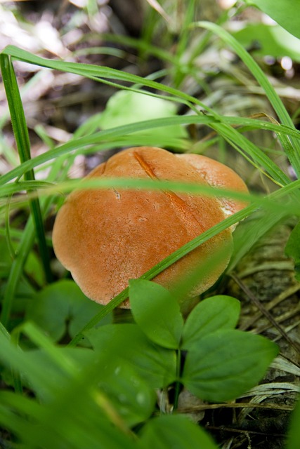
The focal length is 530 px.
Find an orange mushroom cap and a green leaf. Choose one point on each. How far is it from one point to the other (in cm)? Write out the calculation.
Orange mushroom cap: pixel (142, 224), depth: about 26.1 cm
Green leaf: pixel (227, 364), depth: about 21.4 cm
Gap across the image: about 6.6 cm
Depth gap = 26.1 - 21.4 = 4.7 cm
Total distance = sqrt(gap across the image^2 + depth gap^2) = sqrt(6.6^2 + 4.7^2) = 8.1 cm
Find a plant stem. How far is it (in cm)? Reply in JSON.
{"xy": [178, 380], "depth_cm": 22.2}
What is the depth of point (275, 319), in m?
0.293
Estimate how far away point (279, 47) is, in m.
0.387
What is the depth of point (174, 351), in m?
0.227
